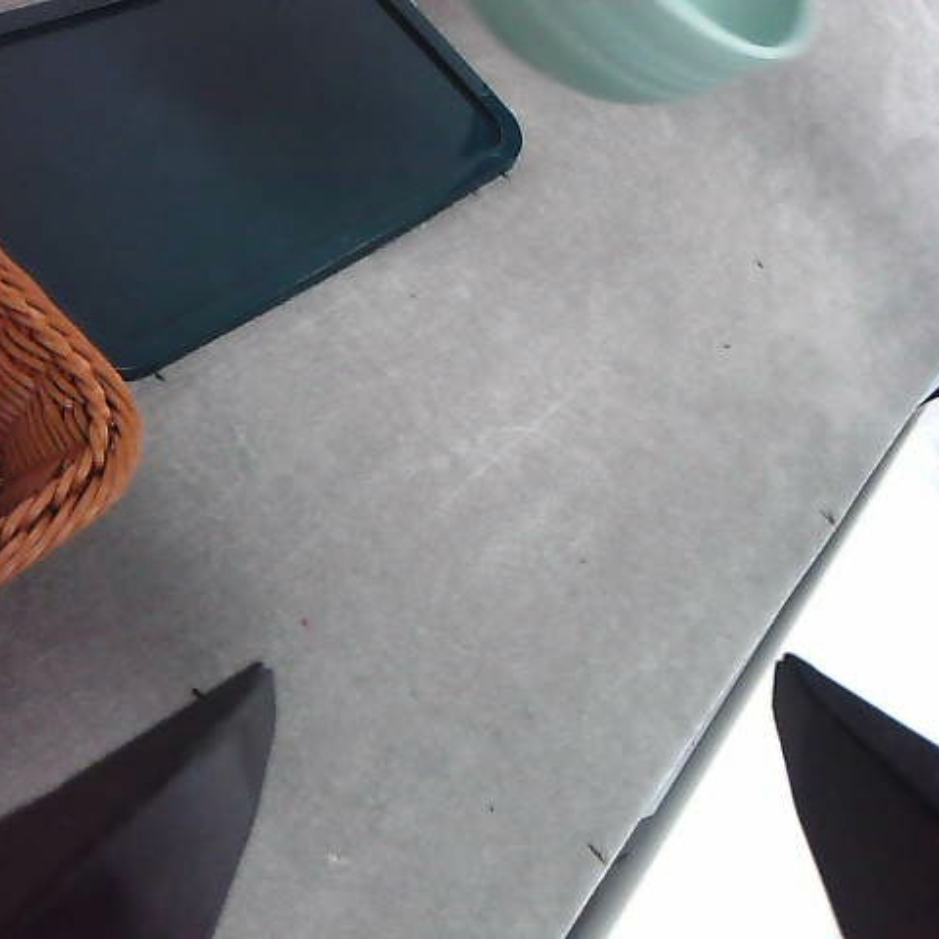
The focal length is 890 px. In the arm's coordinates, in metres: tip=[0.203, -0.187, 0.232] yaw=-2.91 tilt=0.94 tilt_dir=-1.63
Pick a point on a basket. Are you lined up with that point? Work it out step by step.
Basket: pixel (28, 429)
Where the gripper would land if lowered straight down: (297, 864)
Error right in the picture ~ -0.105 m
Error up in the picture ~ 0.115 m
Picture right, in the arm's axes = (cos(yaw), sin(yaw)) = (cos(-2.91), sin(-2.91)) = (-0.973, -0.230)
Picture up, in the arm's axes = (-sin(yaw), cos(yaw)) = (0.230, -0.973)
Move = error right * picture right + error up * picture up = -0.105 * (-0.973, -0.230) + 0.115 * (0.230, -0.973) = (0.129, -0.088) m
New position = tip + move = (0.203, -0.187) + (0.129, -0.088) = (0.332, -0.275) m
Length of the move = sqrt(0.129**2 + (-0.088)**2) = 0.156 m
Lined up (within 0.02 m)? 0.156 >= 0.02, so no
